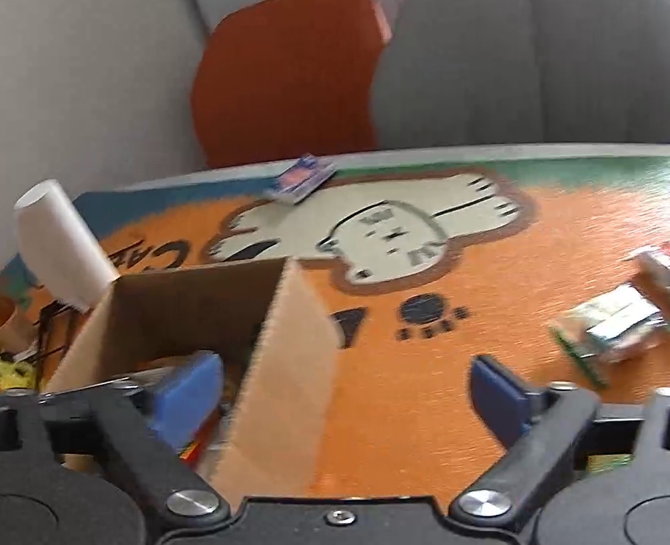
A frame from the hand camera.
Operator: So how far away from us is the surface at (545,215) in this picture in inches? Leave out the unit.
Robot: 16.0
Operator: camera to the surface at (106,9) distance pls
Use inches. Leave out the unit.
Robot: 33.5
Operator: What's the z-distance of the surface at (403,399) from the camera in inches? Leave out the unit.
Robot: 12.7
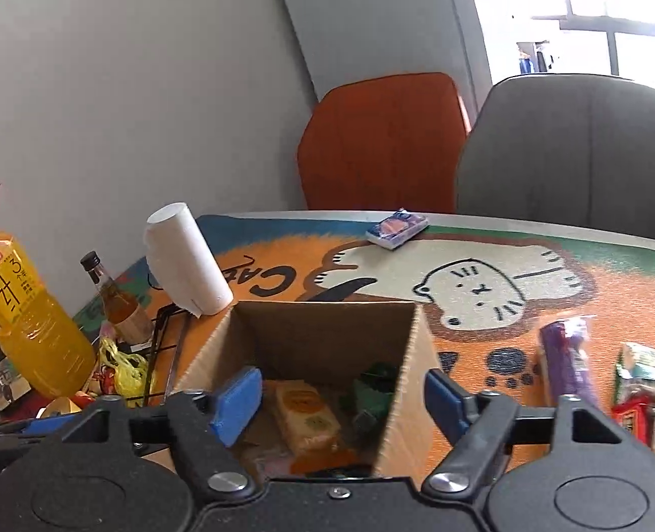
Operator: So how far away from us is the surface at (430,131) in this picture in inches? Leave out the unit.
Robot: 31.0
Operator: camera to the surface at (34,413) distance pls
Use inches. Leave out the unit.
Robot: 15.4
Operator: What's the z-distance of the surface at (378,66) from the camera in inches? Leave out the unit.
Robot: 35.0
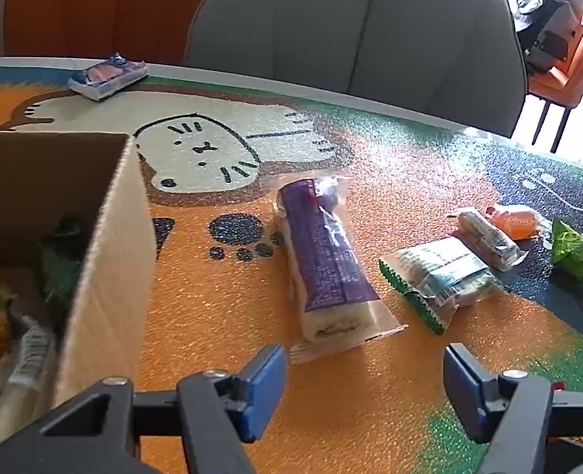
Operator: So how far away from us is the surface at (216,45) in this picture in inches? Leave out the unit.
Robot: 23.0
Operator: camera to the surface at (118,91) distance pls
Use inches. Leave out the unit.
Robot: 17.1
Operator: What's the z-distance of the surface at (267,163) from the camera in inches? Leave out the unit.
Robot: 14.7
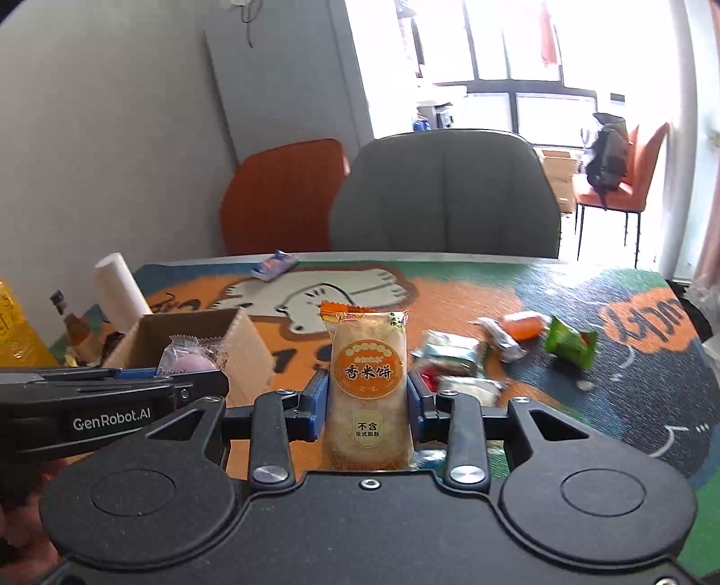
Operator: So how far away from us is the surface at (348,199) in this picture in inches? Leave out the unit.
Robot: 27.3
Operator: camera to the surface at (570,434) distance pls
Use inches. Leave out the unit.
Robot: 2.7
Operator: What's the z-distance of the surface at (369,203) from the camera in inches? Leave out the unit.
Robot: 27.4
